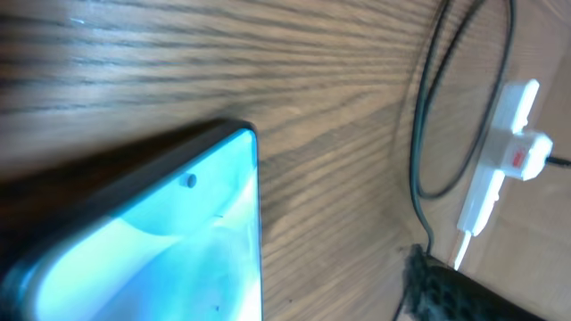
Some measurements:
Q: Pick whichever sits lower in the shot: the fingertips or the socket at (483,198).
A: the fingertips
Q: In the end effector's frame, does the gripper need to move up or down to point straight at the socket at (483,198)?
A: down
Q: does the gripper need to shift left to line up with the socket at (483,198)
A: no
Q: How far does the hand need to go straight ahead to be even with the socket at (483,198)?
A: approximately 24.6 cm
